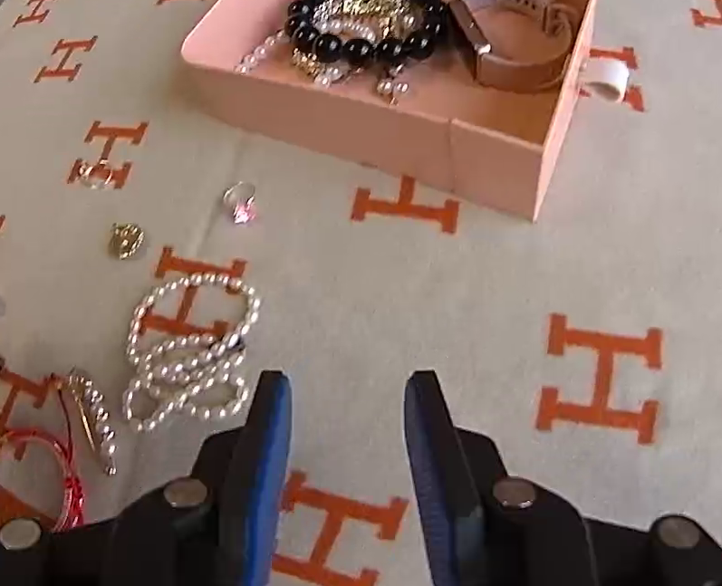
Find which of pixel 303,12 and pixel 658,541 lies farther from the camera. Pixel 303,12.
Could you estimate how far pixel 479,271 is from the camera, in centimetres? 21.5 centimeters.
Check whether the distance from the camera to pixel 409,262 is below 30 centimeters. Answer yes or no. Yes.
Checking: how far is pixel 495,370 from pixel 409,262, in centimetres? 5.6 centimeters.
